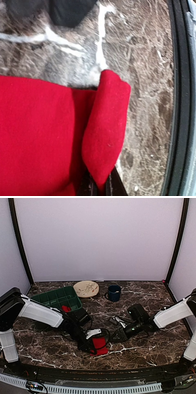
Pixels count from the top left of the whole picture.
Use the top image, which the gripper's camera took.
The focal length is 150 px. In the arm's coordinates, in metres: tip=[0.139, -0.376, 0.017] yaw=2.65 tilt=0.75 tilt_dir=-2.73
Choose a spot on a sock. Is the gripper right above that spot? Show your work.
Sock: pixel (108, 133)
Going straight down, the gripper lands at: (94, 165)
Error right in the picture ≈ -0.006 m (measured in the arm's xy plane; from this camera angle, the point appears right of the landing spot)
Error up in the picture ≈ 0.028 m
Picture right, in the arm's axes = (cos(yaw), sin(yaw)) = (cos(2.65), sin(2.65)) = (-0.882, 0.472)
Picture up, in the arm's axes = (-sin(yaw), cos(yaw)) = (-0.472, -0.882)
Move = error right × picture right + error up × picture up = -0.006 × (-0.882, 0.472) + 0.028 × (-0.472, -0.882) = (-0.008, -0.028) m
Goal = tip + move = (0.139, -0.376) + (-0.008, -0.028) = (0.131, -0.404) m
Length of the move = √((-0.008)² + (-0.028)²) = 0.029 m
Lined up (within 0.02 m)? 0.029 ≥ 0.02, so no
